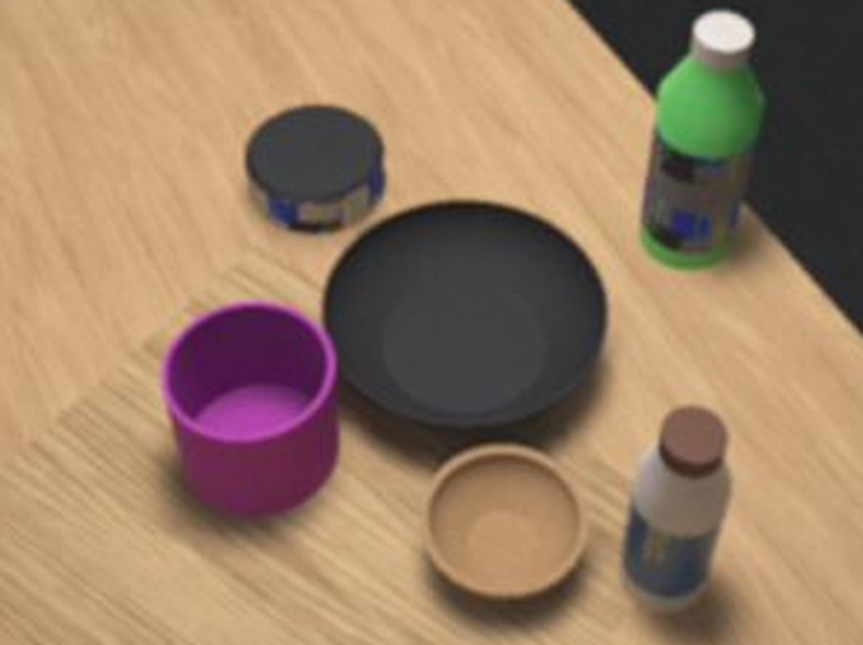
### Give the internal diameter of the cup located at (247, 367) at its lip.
0.080 meters

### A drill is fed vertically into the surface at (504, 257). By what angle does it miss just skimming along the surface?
54 degrees

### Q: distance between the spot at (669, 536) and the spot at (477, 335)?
0.200 meters

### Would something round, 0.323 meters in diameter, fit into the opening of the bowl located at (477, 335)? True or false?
False

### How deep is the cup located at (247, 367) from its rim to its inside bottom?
0.069 meters

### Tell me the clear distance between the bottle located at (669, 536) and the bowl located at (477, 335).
0.071 meters

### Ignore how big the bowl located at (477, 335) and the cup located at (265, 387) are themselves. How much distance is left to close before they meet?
0.006 meters

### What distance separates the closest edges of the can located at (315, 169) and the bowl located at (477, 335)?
0.033 meters

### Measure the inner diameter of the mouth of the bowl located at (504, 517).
0.075 meters

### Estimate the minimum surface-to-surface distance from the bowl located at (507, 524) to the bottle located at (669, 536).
0.017 meters

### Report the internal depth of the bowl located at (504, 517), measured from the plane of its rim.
0.025 meters

